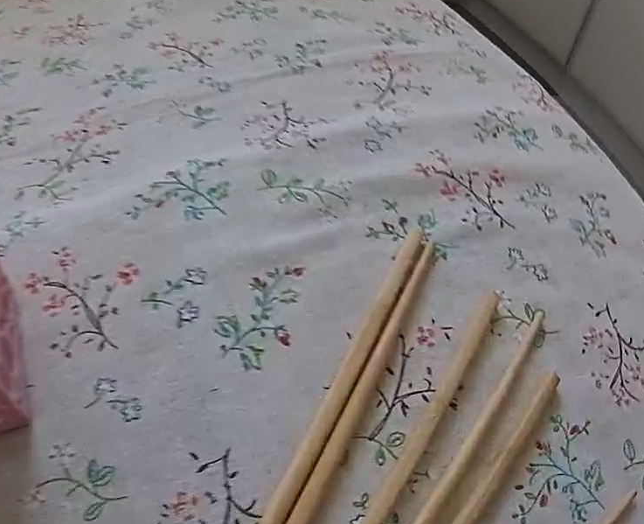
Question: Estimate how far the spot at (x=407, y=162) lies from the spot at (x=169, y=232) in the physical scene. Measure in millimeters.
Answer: Between the spot at (x=169, y=232) and the spot at (x=407, y=162), the distance is 134 millimeters.

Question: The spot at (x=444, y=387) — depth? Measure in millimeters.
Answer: In camera coordinates, the spot at (x=444, y=387) has a depth of 208 millimeters.

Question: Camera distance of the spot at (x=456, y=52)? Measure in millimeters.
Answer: By my estimate, the spot at (x=456, y=52) is 393 millimeters from the camera.

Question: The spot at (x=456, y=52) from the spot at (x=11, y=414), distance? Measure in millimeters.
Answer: The 3D distance between the spot at (x=456, y=52) and the spot at (x=11, y=414) comes to 382 millimeters.

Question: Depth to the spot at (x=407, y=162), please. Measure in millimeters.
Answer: The spot at (x=407, y=162) has a depth from the camera of 295 millimeters.

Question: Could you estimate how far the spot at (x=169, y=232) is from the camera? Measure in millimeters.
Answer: The z-distance from the camera to the spot at (x=169, y=232) is 246 millimeters.

